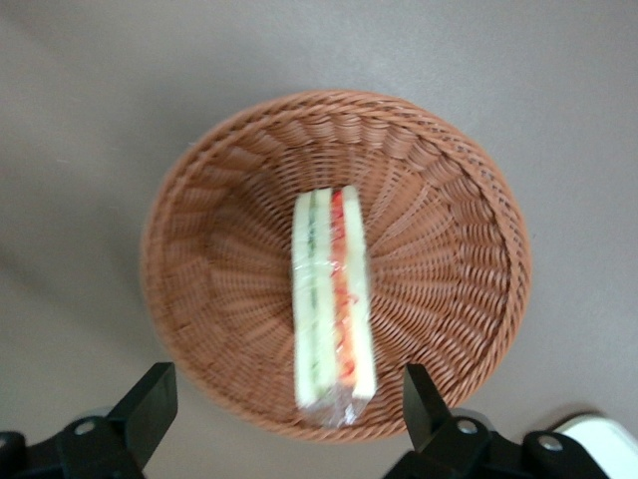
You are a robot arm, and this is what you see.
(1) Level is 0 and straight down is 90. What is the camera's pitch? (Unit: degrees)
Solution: 71°.
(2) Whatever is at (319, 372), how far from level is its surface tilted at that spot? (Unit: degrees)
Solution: 42°.
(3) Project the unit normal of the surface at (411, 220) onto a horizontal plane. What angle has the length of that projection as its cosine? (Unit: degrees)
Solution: 84°.
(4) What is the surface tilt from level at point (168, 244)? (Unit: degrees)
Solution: 57°.
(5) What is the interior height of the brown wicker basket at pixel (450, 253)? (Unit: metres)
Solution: 0.04 m.
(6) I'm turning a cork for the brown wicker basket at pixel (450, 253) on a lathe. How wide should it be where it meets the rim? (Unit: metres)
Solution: 0.27 m.
